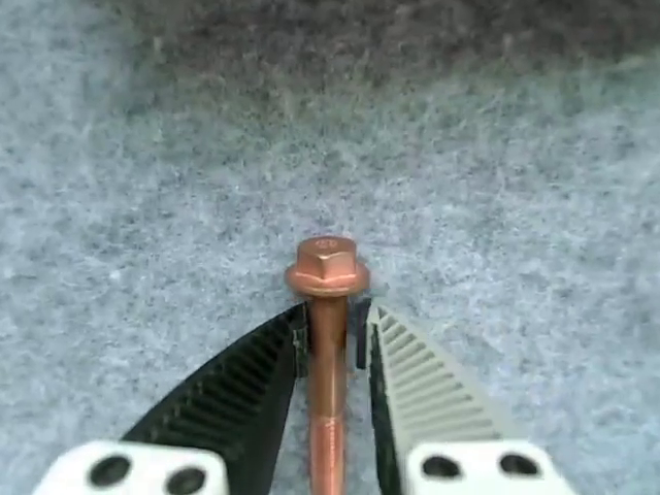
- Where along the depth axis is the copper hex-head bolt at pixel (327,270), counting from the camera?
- about 10.7 centimetres
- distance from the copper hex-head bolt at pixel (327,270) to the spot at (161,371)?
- about 5.2 centimetres
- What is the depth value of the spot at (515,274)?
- about 11.5 centimetres
